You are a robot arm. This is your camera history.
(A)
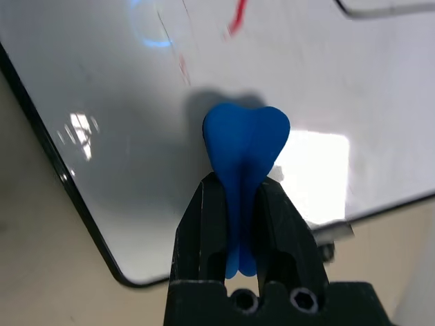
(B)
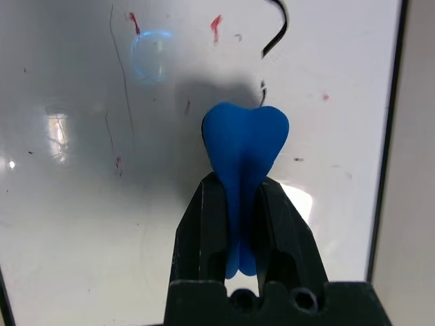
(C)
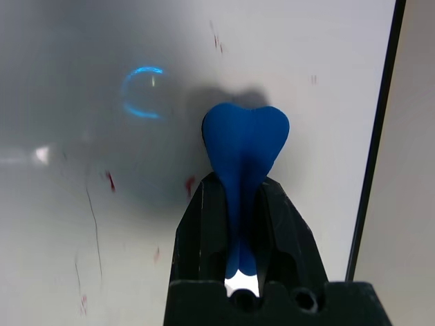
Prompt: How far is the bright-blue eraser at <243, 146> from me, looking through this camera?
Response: About 10.9 cm.

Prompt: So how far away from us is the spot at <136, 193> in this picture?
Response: It's about 12.4 cm away.

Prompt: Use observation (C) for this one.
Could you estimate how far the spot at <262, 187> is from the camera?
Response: 10.7 cm or so.

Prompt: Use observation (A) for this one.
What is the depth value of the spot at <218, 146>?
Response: It's roughly 10.7 cm from the lens.

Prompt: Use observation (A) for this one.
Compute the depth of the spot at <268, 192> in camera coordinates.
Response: The camera is 10.1 cm from the spot at <268, 192>.

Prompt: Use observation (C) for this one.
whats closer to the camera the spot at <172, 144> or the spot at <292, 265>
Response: The nearer one is the spot at <292, 265>.

